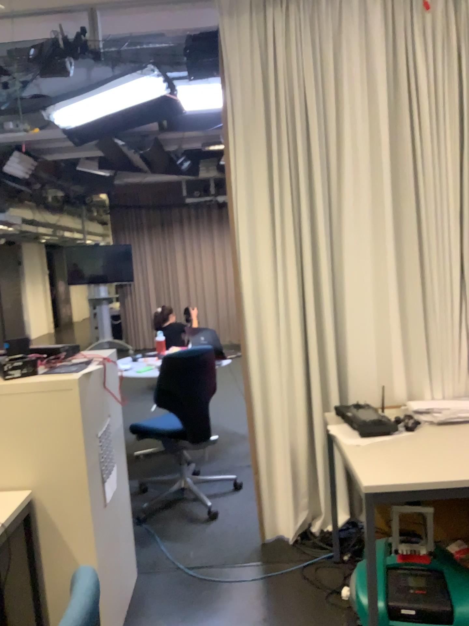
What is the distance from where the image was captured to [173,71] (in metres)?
2.74

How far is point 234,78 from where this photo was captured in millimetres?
2506

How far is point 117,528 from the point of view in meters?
2.25

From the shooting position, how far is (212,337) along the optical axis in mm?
3477

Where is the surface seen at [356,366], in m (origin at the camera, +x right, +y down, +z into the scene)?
(0.62, 0.28, 2.68)

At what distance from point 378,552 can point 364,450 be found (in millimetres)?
353

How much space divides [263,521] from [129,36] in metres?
2.73

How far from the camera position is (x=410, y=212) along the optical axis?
2.60 meters

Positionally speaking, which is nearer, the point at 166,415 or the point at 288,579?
the point at 288,579

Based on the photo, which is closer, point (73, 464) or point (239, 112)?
point (73, 464)

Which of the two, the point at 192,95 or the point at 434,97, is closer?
the point at 434,97

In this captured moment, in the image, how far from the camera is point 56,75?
9.07 feet

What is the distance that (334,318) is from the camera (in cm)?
264

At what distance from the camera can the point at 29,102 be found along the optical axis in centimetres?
278

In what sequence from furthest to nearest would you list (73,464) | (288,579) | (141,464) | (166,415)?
(141,464) → (166,415) → (288,579) → (73,464)

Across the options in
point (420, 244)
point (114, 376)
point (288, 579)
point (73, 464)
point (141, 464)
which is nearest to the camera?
point (73, 464)

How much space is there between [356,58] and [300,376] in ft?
5.15

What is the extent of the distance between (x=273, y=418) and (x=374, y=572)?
1028mm

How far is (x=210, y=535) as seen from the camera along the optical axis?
2.82 meters

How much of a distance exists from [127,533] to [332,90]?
227 centimetres

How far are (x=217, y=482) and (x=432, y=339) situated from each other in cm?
170

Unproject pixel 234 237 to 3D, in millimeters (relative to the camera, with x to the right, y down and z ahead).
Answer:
(-5, -366, 2592)

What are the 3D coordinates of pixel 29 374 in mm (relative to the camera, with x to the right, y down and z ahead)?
(-765, 233, 1943)
